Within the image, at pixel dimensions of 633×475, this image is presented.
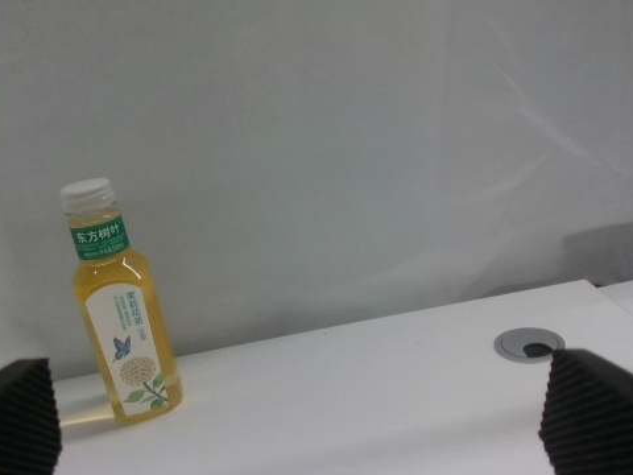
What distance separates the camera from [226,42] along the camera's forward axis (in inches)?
21.27

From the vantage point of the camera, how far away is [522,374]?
19.92 inches

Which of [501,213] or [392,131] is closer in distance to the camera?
[392,131]

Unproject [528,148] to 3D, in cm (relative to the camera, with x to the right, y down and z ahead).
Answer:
(21.6, -9.1, 62.8)

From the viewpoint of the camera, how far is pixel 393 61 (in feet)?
1.88

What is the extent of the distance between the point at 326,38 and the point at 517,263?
1.052ft

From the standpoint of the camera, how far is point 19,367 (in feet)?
0.35

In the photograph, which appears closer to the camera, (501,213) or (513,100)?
(513,100)

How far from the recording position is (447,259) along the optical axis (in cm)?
65.4

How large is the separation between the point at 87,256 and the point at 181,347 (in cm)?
20.0

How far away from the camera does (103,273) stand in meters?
0.47

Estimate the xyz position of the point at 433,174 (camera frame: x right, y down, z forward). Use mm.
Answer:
(119, -64, 619)

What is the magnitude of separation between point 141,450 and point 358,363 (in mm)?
204

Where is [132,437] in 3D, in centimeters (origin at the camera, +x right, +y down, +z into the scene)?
(-15.8, 17.1, 50.5)

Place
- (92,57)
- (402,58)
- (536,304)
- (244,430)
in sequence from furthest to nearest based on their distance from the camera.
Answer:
(536,304) > (402,58) > (92,57) > (244,430)

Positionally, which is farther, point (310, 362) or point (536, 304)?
point (536, 304)

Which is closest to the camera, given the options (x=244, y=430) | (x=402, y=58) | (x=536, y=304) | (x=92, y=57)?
(x=244, y=430)

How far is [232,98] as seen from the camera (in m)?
0.56

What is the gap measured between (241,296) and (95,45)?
28.3 centimetres

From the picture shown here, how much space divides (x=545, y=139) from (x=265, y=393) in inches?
14.98

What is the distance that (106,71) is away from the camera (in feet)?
1.75

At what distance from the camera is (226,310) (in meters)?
0.63

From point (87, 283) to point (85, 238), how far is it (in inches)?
1.44
